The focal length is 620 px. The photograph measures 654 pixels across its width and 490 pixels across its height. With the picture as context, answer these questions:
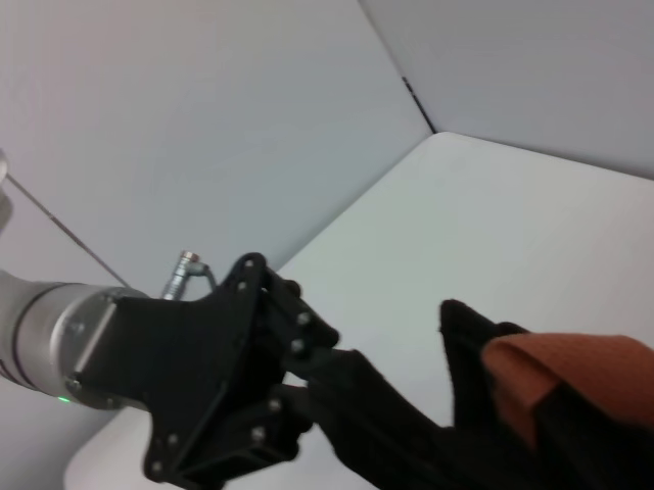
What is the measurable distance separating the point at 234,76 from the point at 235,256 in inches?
8.10

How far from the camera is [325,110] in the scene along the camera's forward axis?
0.719 metres

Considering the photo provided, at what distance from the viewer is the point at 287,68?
681mm

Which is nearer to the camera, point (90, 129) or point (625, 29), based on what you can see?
point (625, 29)

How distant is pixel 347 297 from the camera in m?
0.628

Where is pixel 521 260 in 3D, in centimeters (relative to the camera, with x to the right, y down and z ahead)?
(16.0, 1.2, 53.1)

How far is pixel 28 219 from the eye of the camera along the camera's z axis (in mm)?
618

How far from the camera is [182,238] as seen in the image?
69.3 centimetres

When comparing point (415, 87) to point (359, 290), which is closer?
point (359, 290)

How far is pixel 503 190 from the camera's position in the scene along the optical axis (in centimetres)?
61.7

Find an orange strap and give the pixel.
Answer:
(552, 377)

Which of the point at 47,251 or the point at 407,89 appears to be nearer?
the point at 47,251

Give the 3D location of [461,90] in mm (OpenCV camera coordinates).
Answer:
(136, -168, 666)

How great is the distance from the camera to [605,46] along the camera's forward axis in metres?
0.463

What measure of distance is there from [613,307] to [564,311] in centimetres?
3.4

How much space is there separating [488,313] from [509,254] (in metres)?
0.068

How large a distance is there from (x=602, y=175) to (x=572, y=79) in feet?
0.309

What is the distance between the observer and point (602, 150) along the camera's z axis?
559 millimetres
